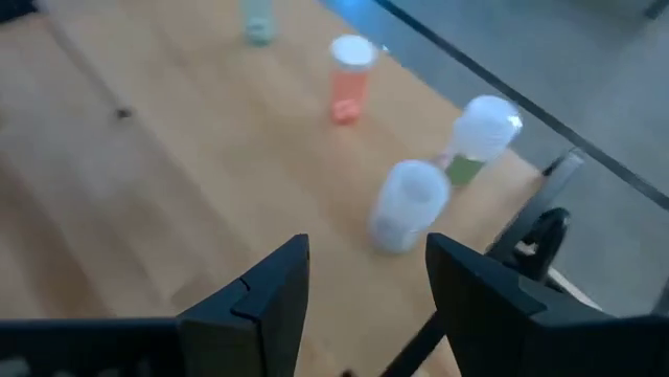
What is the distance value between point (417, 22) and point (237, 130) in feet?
6.266

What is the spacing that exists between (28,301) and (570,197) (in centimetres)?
170.5

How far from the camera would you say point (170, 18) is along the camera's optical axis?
291mm

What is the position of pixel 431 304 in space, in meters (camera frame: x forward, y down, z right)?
(0.201, 0.068, 0.053)

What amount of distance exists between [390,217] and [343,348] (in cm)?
7.7

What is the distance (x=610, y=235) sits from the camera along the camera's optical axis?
4.516 ft

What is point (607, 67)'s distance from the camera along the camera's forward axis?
1865mm

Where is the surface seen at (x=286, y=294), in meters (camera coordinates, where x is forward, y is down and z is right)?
(0.075, 0.023, -0.012)

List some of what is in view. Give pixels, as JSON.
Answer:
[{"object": "clear bottle", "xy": [411, 204]}]

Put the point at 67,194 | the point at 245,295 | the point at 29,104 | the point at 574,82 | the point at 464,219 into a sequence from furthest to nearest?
1. the point at 574,82
2. the point at 29,104
3. the point at 67,194
4. the point at 464,219
5. the point at 245,295

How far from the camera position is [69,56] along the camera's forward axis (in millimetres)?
448

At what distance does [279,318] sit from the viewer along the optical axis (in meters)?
0.071

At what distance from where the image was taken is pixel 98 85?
1.416 feet

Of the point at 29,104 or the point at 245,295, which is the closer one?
the point at 245,295

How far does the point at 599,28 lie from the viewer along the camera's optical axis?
6.623 feet

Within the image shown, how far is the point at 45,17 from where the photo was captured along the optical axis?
476mm

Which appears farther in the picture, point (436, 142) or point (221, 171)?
point (436, 142)

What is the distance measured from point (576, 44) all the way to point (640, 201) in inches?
39.35
